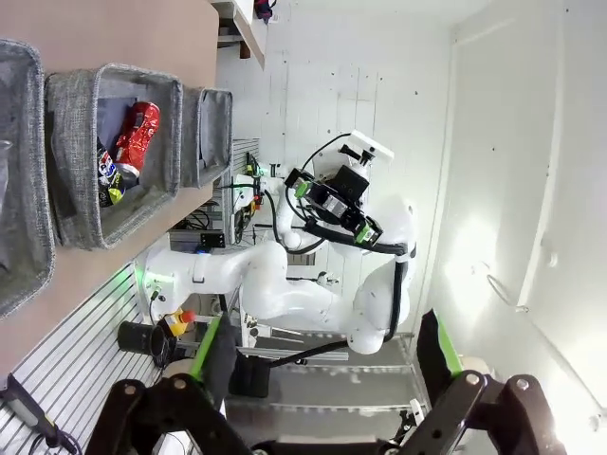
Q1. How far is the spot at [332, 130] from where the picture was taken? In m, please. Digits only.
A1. 3.649

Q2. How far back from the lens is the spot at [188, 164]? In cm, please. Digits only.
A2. 67.6

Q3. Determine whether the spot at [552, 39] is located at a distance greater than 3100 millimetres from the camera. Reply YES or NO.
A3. NO.

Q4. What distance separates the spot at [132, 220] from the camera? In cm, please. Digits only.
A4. 44.8

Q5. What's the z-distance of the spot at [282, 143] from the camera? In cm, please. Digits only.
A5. 369.1

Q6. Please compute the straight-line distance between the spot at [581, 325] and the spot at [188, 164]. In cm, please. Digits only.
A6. 209.7

